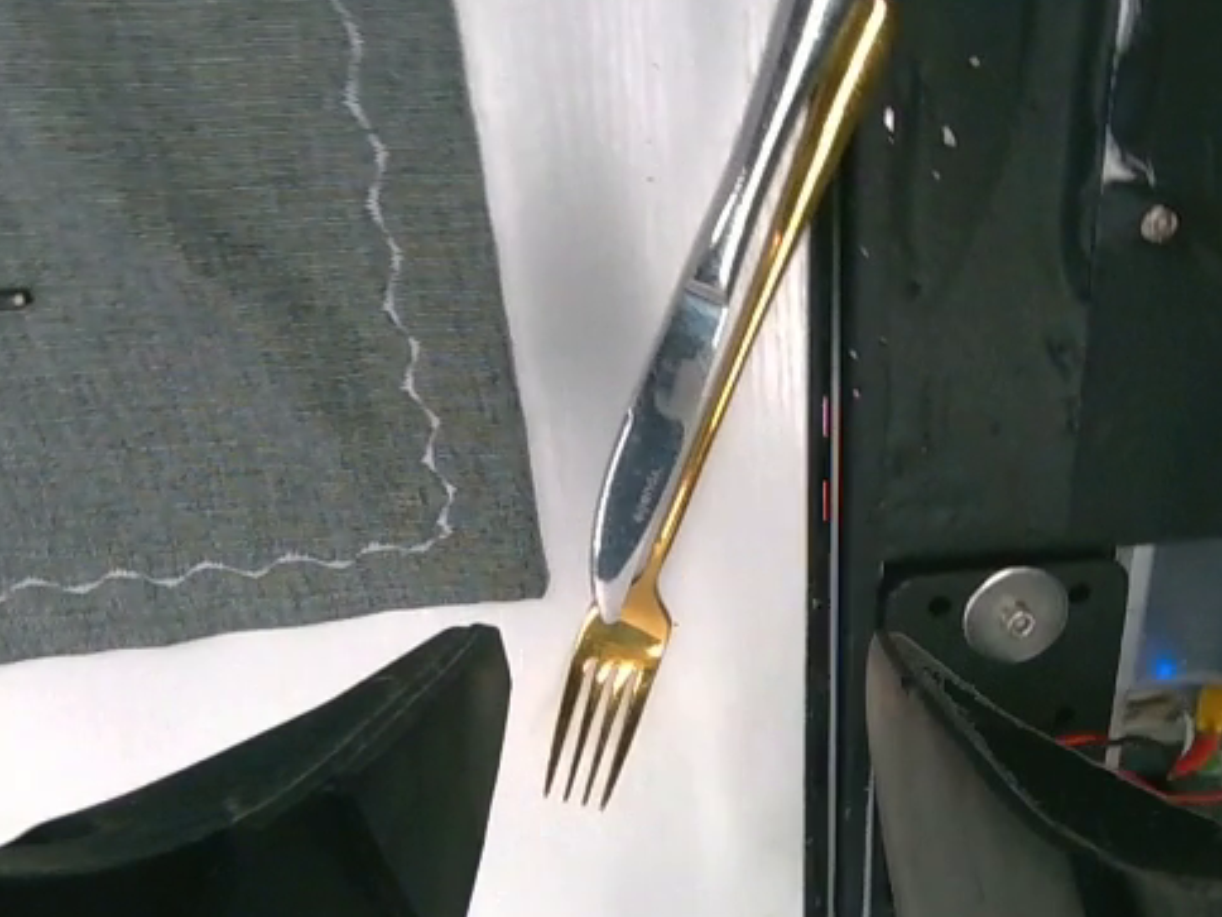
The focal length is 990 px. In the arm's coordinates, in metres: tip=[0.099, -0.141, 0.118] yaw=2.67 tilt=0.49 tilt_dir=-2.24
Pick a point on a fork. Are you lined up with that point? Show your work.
Fork: pixel (619, 653)
Where the gripper would land: (656, 429)
Gap right in the image ≈ -0.012 m
Gap up in the image ≈ -0.063 m
Image right, in the arm's axes = (cos(yaw), sin(yaw)) = (cos(2.67), sin(2.67)) = (-0.891, 0.454)
Image up, in the arm's axes = (-sin(yaw), cos(yaw)) = (-0.454, -0.891)
Move = gap right · image right + gap up · image up = -0.012 · (-0.891, 0.454) + (-0.063) · (-0.454, -0.891) = (0.039, 0.051) m
New position = tip + move = (0.099, -0.141) + (0.039, 0.051) = (0.138, -0.090) m
Distance to move = √(0.039² + 0.051²) = 0.064 m
Lined up (within 0.02 m)? 0.064 ≥ 0.02, so no
